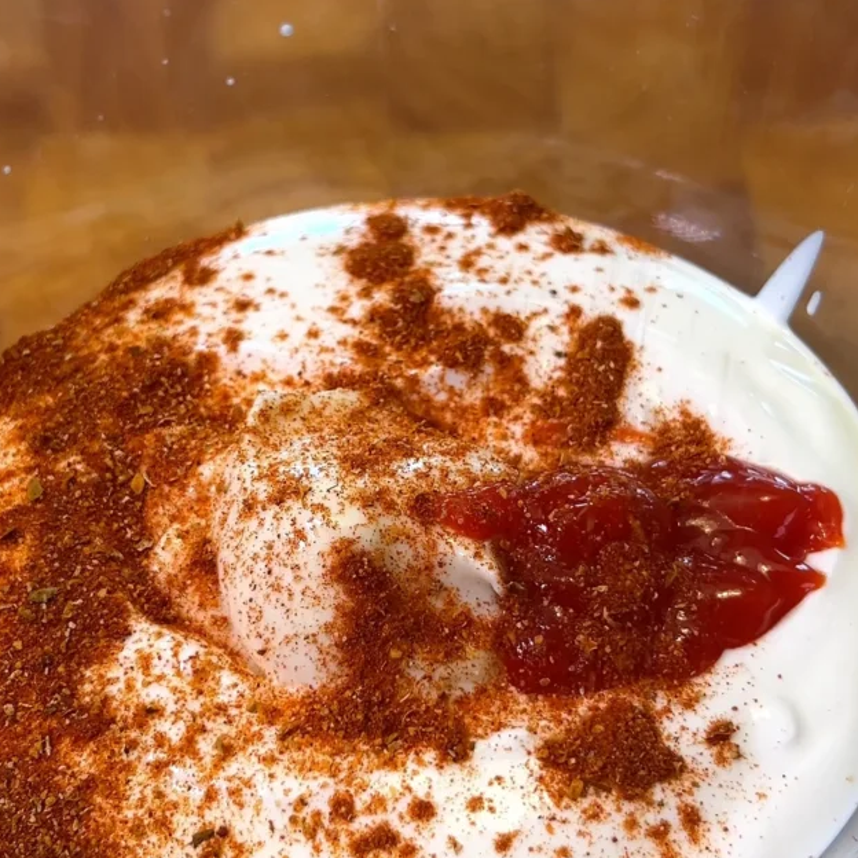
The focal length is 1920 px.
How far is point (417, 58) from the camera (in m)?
0.329
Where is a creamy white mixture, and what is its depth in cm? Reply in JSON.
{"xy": [283, 631], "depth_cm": 24.9}
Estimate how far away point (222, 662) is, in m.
0.254
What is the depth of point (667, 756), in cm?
24.5
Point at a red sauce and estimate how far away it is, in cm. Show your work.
Pixel: (644, 568)
Opposite edges: (505, 586), (840, 541)
Apparent size = sqrt((840 - 505)**2 + (586 - 541)**2) = 338 px
Physical size ~ 4.5 cm
Distance = focal length * physical size / apparent size = 1920 * 4.5 / 338 = 25.6 cm
